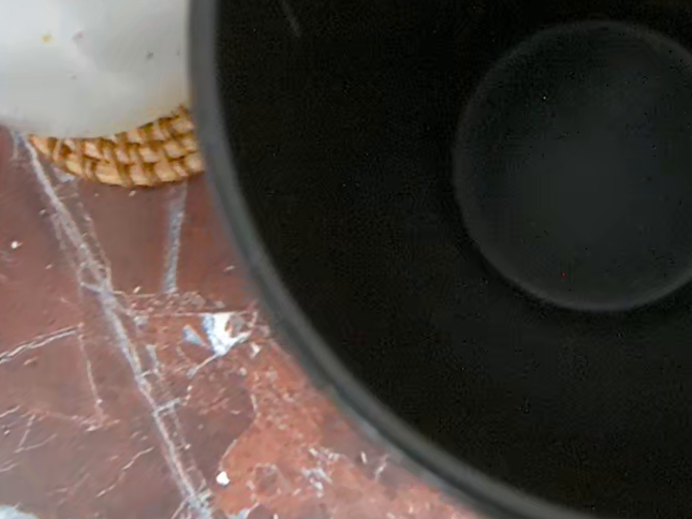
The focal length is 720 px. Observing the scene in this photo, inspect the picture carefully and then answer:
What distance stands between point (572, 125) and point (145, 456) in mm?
128

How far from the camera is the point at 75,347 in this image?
0.646 feet

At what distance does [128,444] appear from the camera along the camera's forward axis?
0.192 meters

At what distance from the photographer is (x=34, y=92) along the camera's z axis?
0.439 feet

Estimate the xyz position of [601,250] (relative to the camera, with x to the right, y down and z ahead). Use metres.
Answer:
(0.053, -0.002, 0.153)

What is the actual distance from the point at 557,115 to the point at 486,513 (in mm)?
111

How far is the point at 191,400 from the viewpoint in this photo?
188 millimetres

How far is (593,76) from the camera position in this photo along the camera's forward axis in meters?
0.155

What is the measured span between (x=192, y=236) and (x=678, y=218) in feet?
0.379

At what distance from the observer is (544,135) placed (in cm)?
15.7

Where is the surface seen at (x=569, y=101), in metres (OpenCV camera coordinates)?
(0.049, -0.033, 0.156)

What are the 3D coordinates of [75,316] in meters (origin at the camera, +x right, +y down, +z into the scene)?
(-0.072, 0.013, 0.197)

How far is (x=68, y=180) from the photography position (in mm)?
200

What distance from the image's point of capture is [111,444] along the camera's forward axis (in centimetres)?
19.3

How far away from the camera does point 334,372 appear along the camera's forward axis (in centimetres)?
6.5

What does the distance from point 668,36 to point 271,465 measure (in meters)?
0.128
